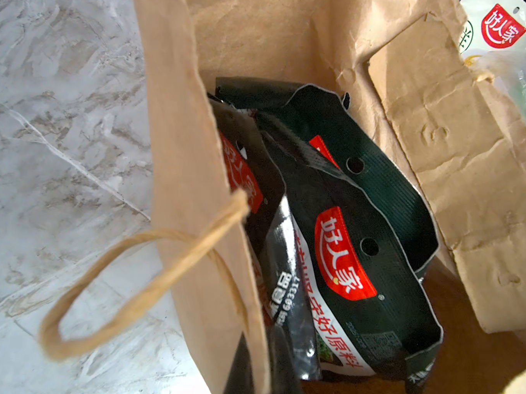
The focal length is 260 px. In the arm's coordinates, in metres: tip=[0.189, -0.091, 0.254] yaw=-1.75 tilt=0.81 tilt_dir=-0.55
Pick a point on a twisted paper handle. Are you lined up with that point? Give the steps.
Twisted paper handle: pixel (59, 349)
Going straight down, the gripper lands at: (193, 293)
Error right in the picture ~ -0.127 m
Error up in the picture ~ -0.045 m
Picture right, in the arm's axes = (cos(yaw), sin(yaw)) = (cos(-1.75), sin(-1.75)) = (-0.178, -0.984)
Picture up, in the arm's axes = (-sin(yaw), cos(yaw)) = (0.984, -0.178)
Move = error right * picture right + error up * picture up = -0.127 * (-0.178, -0.984) + (-0.045) * (0.984, -0.178) = (-0.022, 0.133) m
Target = tip + move = (0.189, -0.091) + (-0.022, 0.133) = (0.167, 0.042) m
Distance to move = sqrt((-0.022)**2 + 0.133**2) = 0.135 m
Lined up (within 0.02 m)? 0.135 >= 0.02, so no
